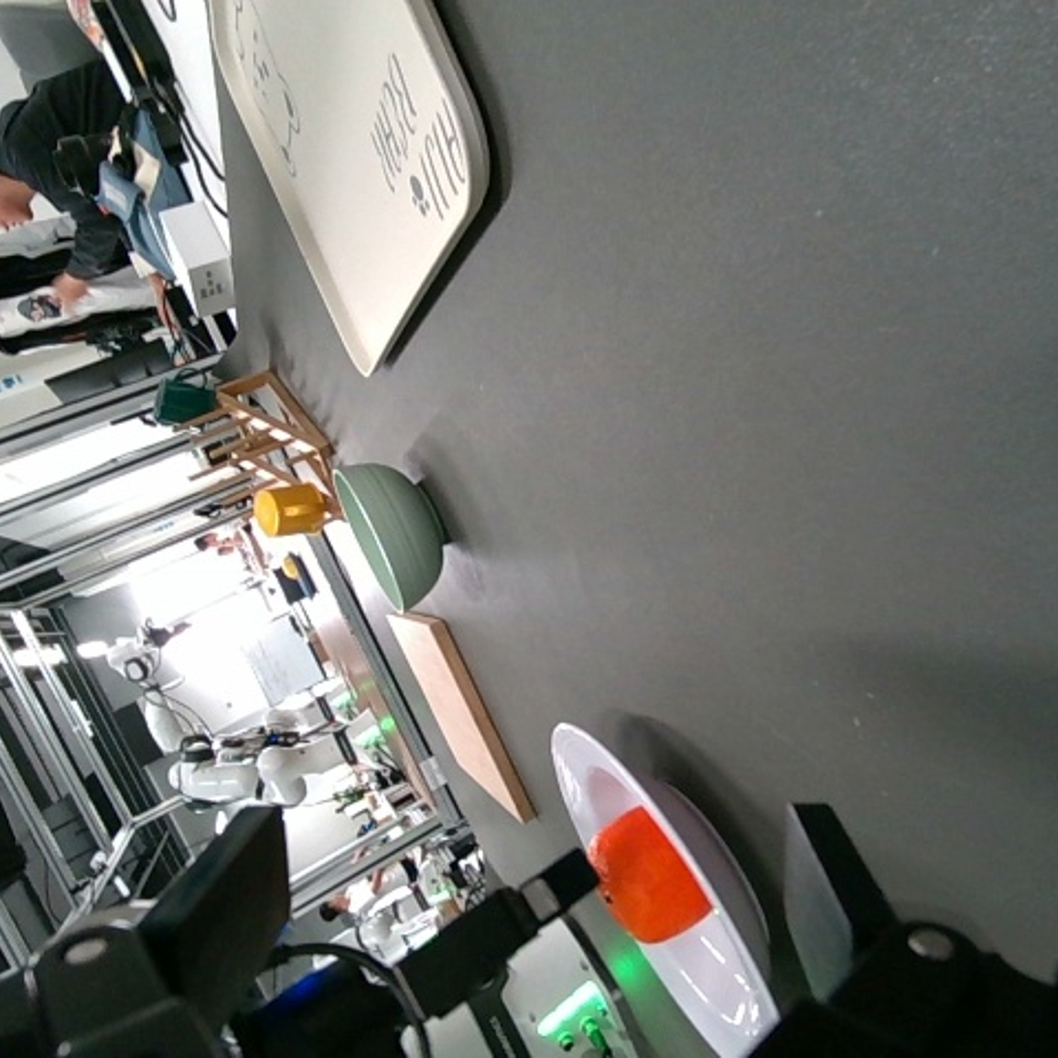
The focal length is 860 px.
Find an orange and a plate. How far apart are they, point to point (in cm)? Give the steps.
Orange: pixel (651, 891), depth ≈ 44.1 cm
Plate: pixel (710, 964), depth ≈ 49.8 cm
Gap across the image ≈ 7.8 cm
Depth gap = 49.8 - 44.1 = 5.7 cm
Distance = √(gap across the image² + depth gap²) = √(7.8² + 5.7²) = 9.7 cm
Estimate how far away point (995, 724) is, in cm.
22.3
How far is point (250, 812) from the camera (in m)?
0.145
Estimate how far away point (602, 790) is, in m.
0.519
